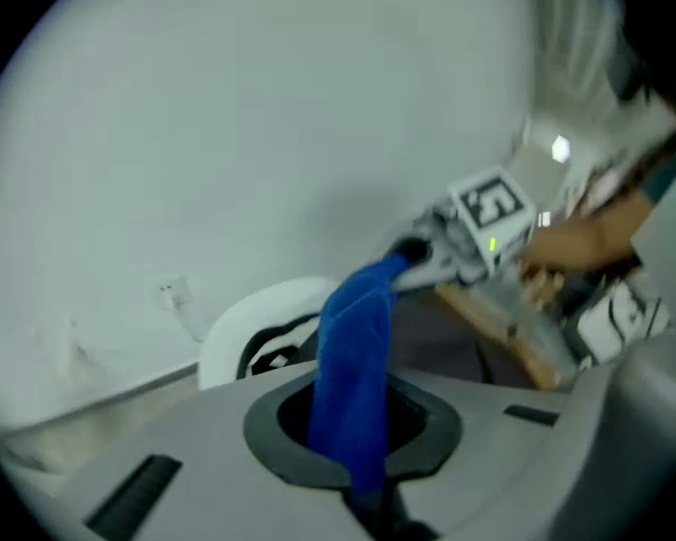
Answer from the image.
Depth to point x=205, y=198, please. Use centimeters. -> 26.9 cm
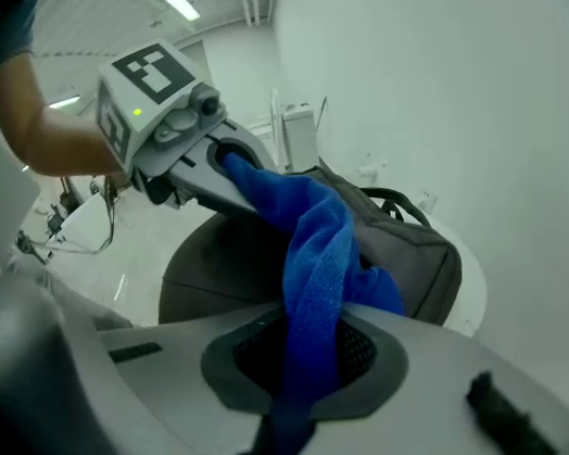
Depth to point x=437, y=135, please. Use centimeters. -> 32.9 cm
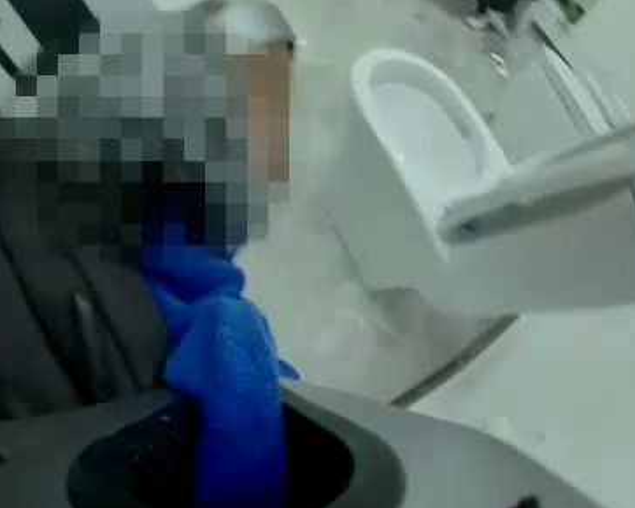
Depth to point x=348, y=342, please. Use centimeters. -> 86.3 cm
